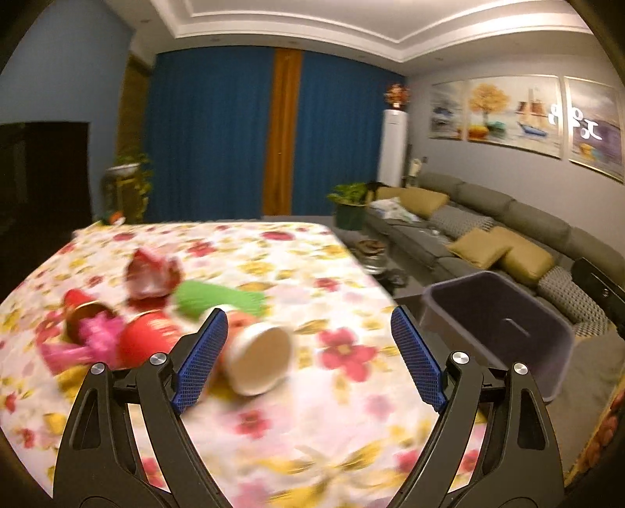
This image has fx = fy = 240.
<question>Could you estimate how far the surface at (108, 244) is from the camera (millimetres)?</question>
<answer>About 441 millimeters</answer>
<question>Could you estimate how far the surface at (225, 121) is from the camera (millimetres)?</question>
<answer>About 2544 millimeters</answer>
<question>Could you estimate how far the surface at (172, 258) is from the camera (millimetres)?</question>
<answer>About 328 millimeters</answer>
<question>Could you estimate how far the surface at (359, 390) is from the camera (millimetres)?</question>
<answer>About 200 millimeters</answer>
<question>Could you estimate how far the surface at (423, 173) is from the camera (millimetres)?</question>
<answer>About 2741 millimeters</answer>
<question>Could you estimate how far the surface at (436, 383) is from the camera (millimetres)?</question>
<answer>About 63 millimeters</answer>
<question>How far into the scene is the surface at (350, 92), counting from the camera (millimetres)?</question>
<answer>About 2755 millimeters</answer>
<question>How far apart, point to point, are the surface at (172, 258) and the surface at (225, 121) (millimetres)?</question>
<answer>About 2865 millimeters</answer>
